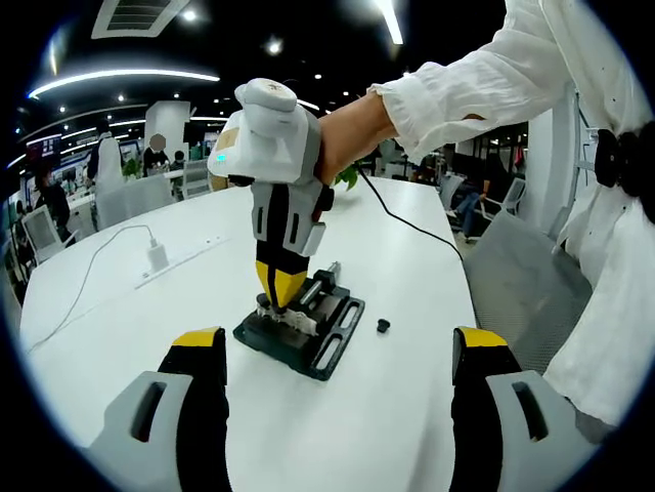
* **point x=303, y=388 depth:** 19.5 centimeters
* **sensor-to-point x=373, y=141 distance:** 18.2 centimeters
* **point x=299, y=178 z distance from camera:** 16.0 centimeters
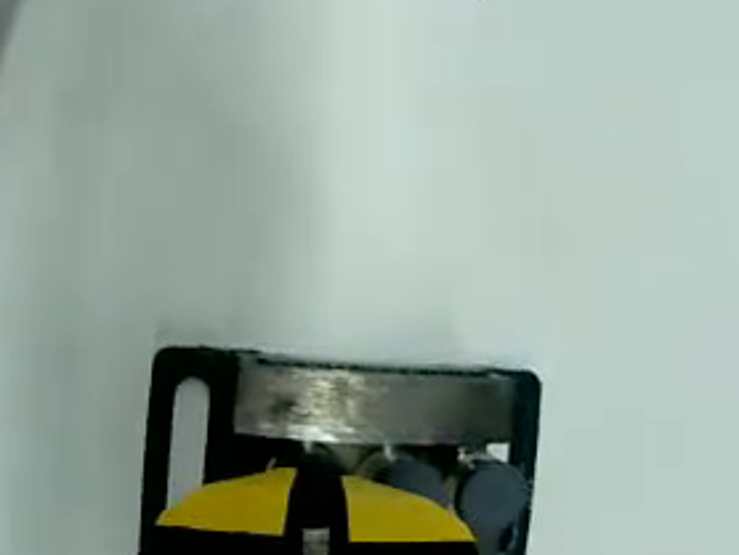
* **point x=719, y=489 depth:** 22.3 centimeters
* **sensor-to-point x=522, y=277 distance:** 21.4 centimeters
* **point x=416, y=115 z distance from camera:** 21.4 centimeters
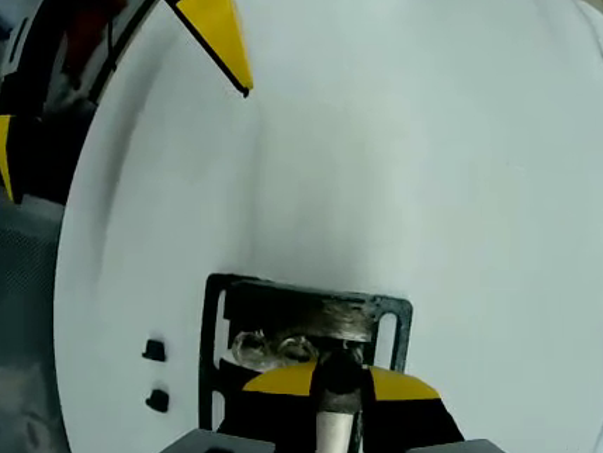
* **point x=491, y=58 depth:** 20.8 centimeters
* **sensor-to-point x=113, y=268 distance:** 21.0 centimeters
* **point x=513, y=124 z distance from camera:** 19.5 centimeters
